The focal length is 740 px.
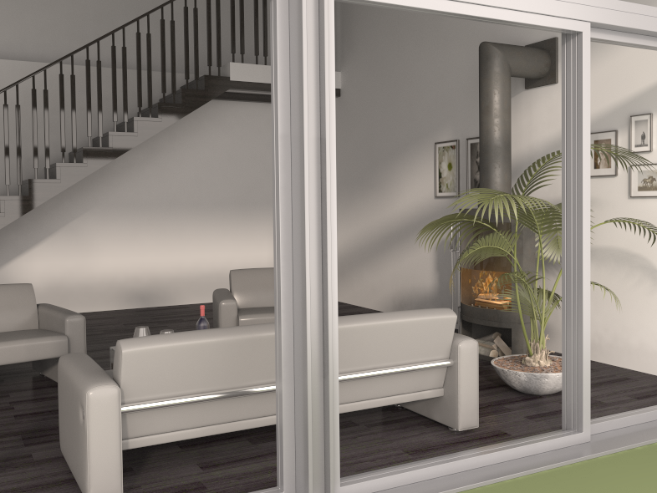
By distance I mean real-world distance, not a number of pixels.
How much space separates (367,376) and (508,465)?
2.69 ft

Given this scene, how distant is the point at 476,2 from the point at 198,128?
22.3ft

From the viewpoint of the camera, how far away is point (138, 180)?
371 inches

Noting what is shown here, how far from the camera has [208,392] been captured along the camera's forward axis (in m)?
3.50

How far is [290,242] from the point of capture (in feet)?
10.2

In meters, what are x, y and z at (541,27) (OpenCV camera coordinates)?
(1.06, -1.10, 3.64)

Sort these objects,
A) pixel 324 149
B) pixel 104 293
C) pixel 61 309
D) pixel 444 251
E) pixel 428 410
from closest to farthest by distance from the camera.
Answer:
pixel 324 149 → pixel 428 410 → pixel 61 309 → pixel 444 251 → pixel 104 293

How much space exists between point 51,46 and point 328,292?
8174 mm

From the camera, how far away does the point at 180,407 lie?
346 cm

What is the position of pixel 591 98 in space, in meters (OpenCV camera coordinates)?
(2.11, -1.19, 5.83)

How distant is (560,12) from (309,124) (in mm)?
1530

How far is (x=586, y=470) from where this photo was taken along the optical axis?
11.6 feet

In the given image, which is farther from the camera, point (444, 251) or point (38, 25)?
point (38, 25)

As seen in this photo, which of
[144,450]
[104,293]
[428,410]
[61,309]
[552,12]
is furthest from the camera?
[104,293]

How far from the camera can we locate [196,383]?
345cm

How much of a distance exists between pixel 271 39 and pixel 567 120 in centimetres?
169

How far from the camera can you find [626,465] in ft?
11.8

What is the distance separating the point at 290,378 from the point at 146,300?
6.75 meters

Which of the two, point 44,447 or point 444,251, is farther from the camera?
point 444,251

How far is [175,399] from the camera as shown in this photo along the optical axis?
339 centimetres

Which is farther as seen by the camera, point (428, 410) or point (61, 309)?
point (61, 309)

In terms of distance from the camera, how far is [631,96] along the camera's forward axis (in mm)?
5473

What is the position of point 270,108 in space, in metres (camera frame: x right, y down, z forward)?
(-0.80, -1.91, 10.20)
